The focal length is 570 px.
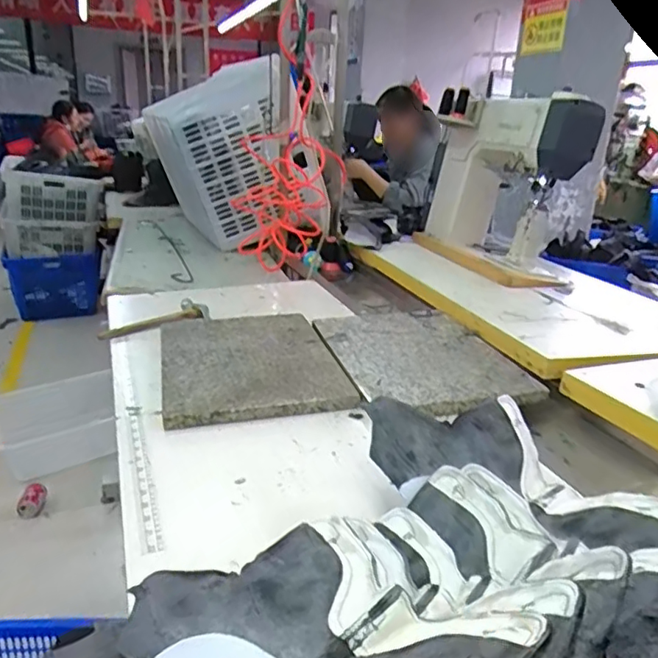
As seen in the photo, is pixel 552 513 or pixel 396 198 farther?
pixel 396 198

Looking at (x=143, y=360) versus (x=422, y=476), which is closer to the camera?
(x=422, y=476)

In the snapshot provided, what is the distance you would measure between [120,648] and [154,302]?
3.426 feet

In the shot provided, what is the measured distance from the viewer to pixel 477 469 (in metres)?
0.589

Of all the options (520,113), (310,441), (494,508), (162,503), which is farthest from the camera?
(520,113)

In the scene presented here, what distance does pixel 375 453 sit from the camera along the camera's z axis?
0.590 m

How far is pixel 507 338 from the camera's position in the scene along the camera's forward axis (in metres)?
1.060

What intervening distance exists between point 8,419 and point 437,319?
1396 millimetres

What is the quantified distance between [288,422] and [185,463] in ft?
0.534

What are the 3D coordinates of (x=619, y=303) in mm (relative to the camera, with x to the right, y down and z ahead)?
(654, -57, 1287)

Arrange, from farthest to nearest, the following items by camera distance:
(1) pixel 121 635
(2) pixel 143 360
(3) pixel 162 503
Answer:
1. (2) pixel 143 360
2. (3) pixel 162 503
3. (1) pixel 121 635

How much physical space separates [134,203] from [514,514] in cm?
244.4

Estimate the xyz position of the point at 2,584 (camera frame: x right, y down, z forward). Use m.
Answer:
(-0.803, 0.628, 1.407)

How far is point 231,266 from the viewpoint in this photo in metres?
1.774

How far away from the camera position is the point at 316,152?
1.749 meters

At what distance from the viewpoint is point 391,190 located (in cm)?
234.9

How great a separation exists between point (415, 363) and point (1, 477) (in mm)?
1429

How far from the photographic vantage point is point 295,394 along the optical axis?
0.872 m

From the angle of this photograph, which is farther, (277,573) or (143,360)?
(143,360)

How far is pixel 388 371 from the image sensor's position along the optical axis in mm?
956

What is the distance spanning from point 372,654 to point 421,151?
2111 mm

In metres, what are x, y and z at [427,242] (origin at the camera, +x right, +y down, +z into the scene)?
(0.308, -0.269, 1.777)

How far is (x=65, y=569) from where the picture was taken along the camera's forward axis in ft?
4.661
